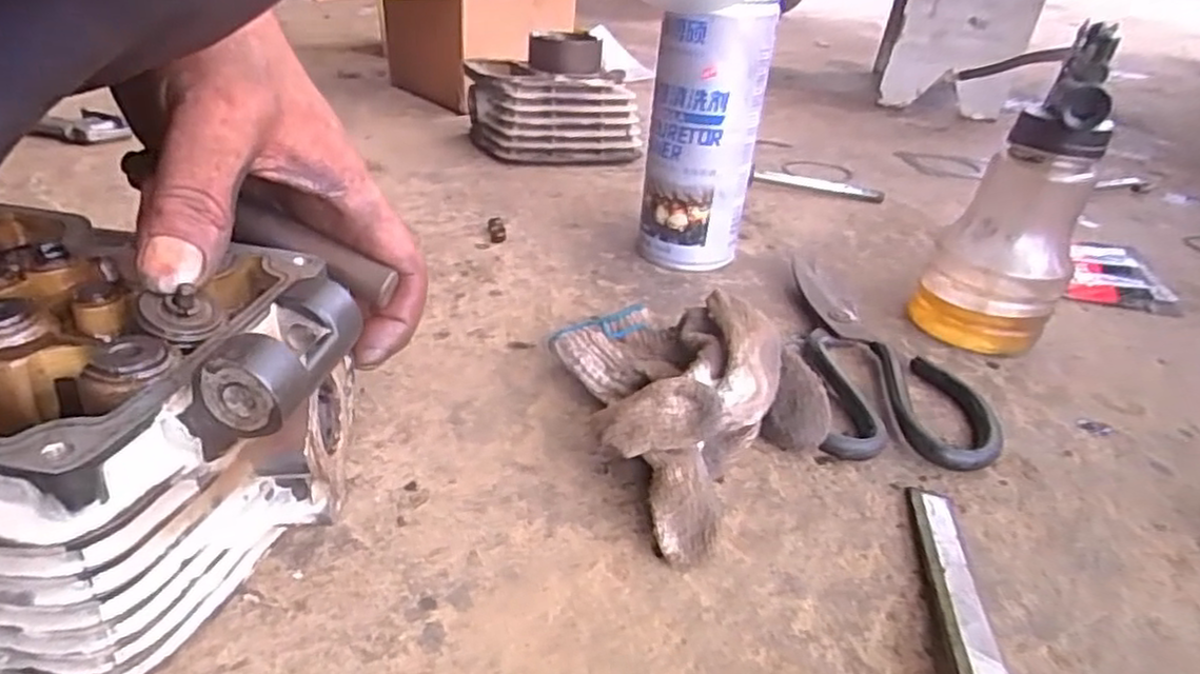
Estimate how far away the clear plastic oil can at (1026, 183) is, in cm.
39.3
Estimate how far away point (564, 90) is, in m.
0.625
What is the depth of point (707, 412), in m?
0.286
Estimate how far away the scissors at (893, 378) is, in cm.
39.0
